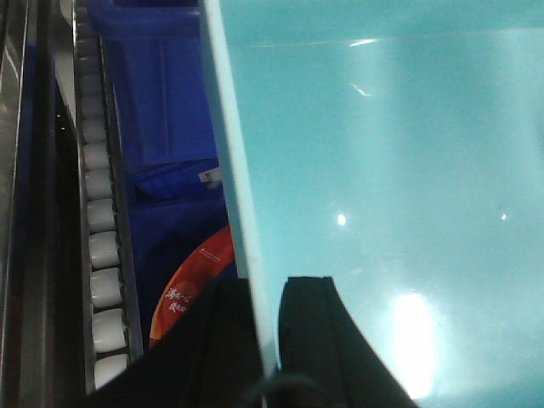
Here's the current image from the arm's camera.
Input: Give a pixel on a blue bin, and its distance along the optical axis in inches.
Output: (391, 170), 8.7 in
